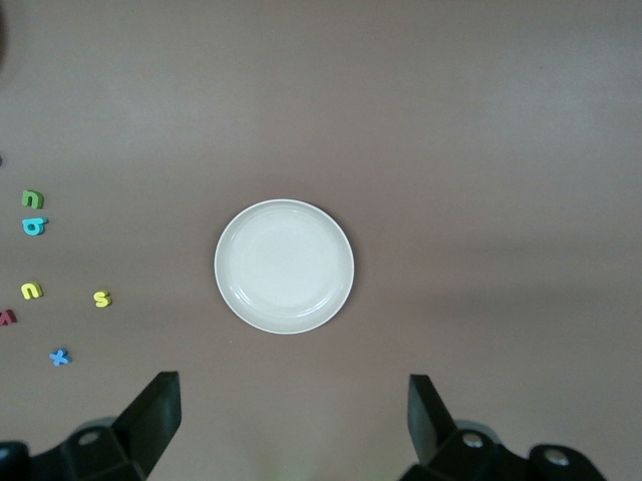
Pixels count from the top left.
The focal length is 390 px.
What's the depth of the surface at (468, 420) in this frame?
Its depth is about 61.6 cm.

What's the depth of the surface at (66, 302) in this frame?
Its depth is about 60.1 cm.

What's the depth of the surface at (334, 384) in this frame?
Its depth is about 61.4 cm.

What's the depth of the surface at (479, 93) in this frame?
Its depth is about 51.7 cm.

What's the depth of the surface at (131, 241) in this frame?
Its depth is about 57.6 cm.

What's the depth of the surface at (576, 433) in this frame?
Its depth is about 61.4 cm.

